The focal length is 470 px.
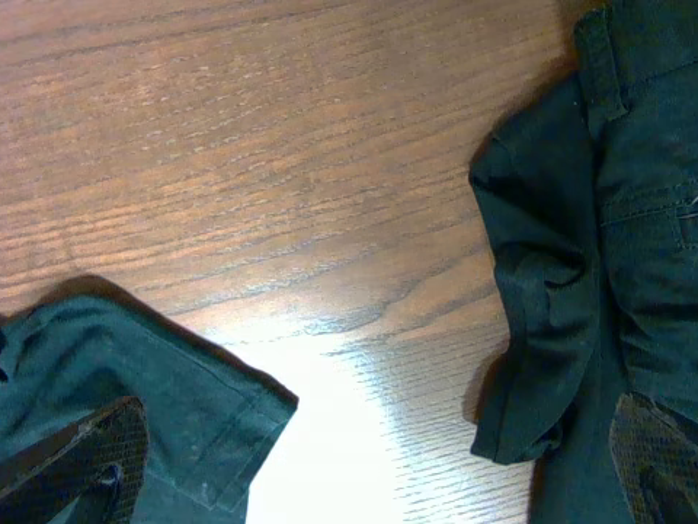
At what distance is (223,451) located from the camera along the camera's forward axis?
0.292 meters

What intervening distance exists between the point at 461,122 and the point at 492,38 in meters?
0.047

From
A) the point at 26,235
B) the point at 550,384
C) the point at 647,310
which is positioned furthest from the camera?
the point at 26,235

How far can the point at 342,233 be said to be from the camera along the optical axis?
0.890 ft

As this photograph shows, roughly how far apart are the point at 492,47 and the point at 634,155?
3.74 inches

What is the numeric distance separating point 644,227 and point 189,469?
0.953 feet

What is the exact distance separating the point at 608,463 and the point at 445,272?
14.7 centimetres

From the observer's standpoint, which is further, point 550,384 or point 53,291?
point 53,291

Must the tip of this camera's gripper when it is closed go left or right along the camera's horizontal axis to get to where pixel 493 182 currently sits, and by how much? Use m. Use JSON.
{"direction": "right", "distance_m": 0.074}

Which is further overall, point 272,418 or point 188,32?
point 272,418

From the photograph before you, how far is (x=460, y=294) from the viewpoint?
0.902 feet

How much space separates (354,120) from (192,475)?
0.234m

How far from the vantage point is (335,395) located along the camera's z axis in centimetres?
28.8

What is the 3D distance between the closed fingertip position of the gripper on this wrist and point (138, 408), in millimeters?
47

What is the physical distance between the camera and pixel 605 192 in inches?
9.02

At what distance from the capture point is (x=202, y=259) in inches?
10.88

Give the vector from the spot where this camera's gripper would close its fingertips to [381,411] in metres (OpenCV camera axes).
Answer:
(0.015, 0.057, 0.194)

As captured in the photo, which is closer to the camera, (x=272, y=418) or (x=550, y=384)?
(x=550, y=384)

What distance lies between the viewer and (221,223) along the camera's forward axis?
27.3 centimetres

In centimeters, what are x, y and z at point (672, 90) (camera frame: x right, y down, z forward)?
(14.5, -7.7, 20.1)

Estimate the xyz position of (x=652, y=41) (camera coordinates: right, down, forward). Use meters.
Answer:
(0.134, -0.097, 0.198)

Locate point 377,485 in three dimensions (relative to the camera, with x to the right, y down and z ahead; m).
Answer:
(0.018, 0.141, 0.297)

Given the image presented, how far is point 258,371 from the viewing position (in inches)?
11.29

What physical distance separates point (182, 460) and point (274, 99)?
22.1 centimetres

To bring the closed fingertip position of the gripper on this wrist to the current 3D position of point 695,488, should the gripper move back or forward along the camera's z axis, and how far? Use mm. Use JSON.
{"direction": "back", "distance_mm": 29}

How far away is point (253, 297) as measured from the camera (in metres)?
0.279

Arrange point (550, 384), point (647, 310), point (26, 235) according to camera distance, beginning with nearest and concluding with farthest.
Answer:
1. point (647, 310)
2. point (550, 384)
3. point (26, 235)
